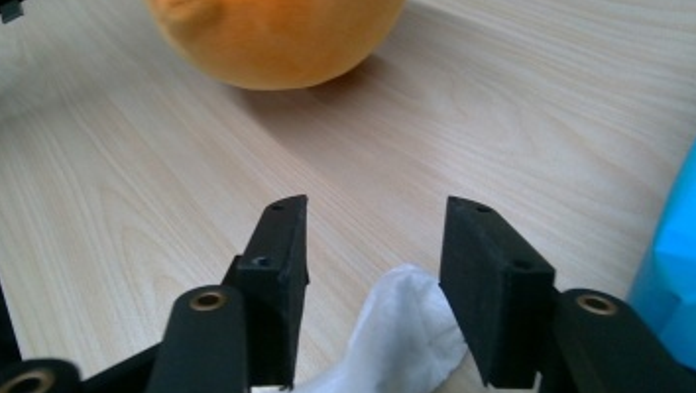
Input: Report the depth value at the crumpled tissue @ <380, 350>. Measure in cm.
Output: 13.2 cm
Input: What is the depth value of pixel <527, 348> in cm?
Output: 7.3 cm
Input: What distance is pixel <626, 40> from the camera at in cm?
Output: 22.5 cm
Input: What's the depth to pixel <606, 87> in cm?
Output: 20.9 cm
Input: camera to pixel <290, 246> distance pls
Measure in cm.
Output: 8.0 cm
